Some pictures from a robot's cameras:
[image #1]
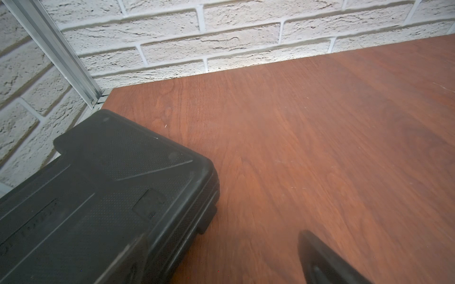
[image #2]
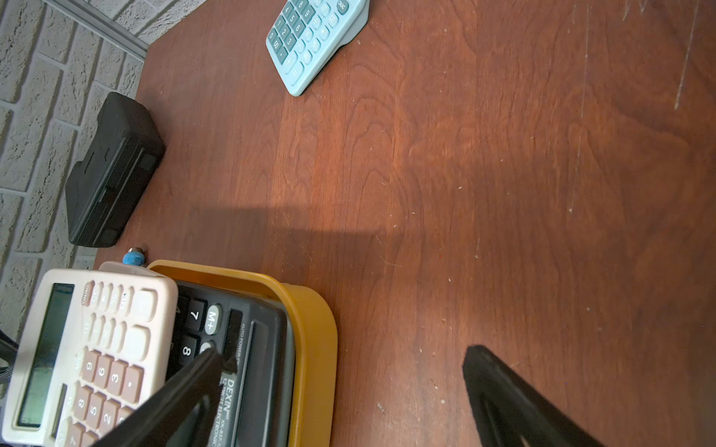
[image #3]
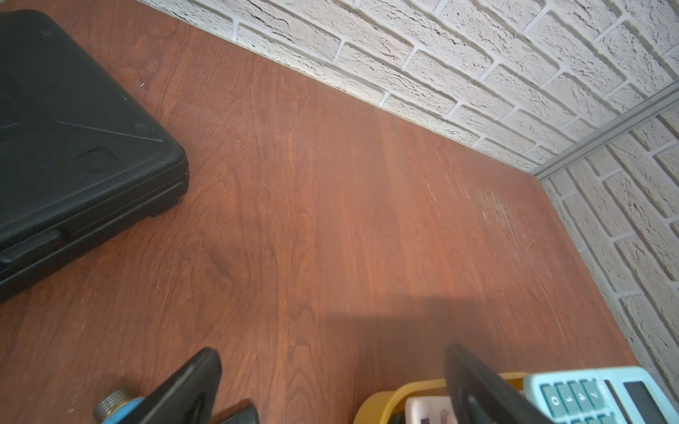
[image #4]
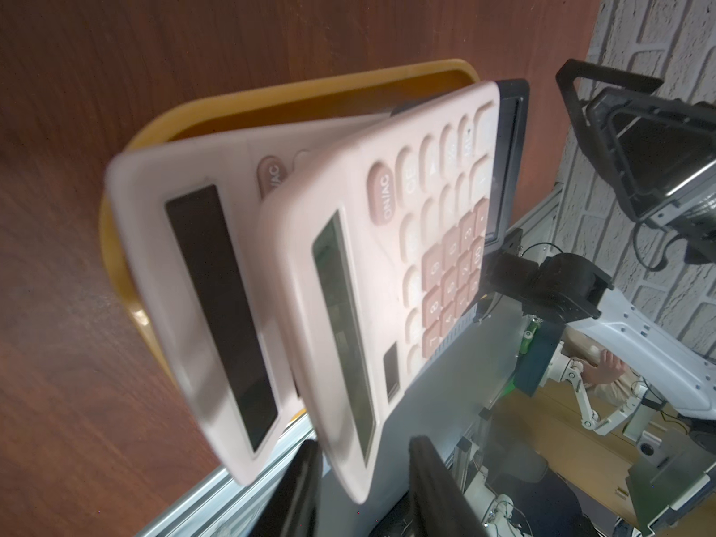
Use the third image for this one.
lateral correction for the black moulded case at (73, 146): Left by 19.3 centimeters.
